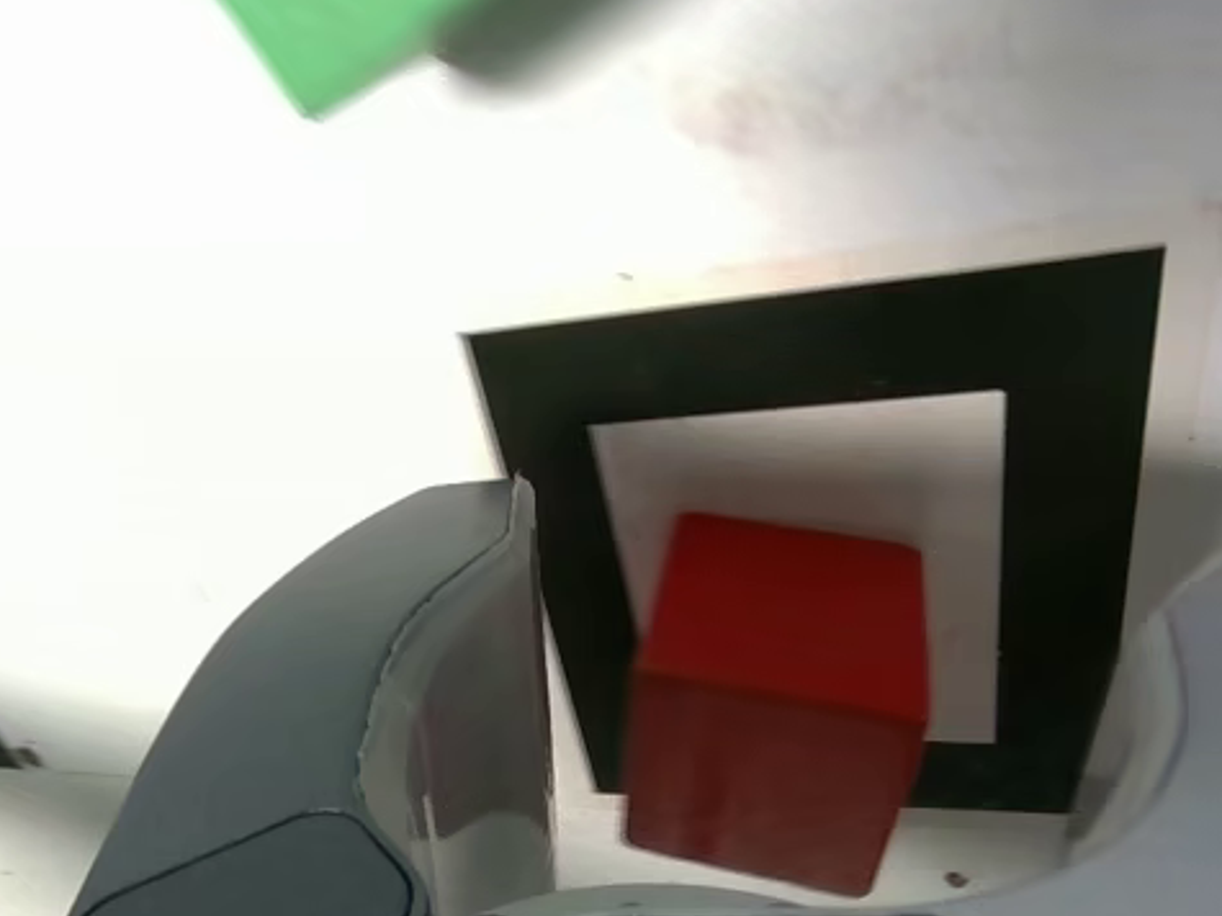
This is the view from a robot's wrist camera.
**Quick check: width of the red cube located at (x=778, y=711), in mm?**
Probably around 38 mm.

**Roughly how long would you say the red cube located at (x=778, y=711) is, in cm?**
I'd say 5.4 cm.

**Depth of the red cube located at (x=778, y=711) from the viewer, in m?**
That's 0.136 m.

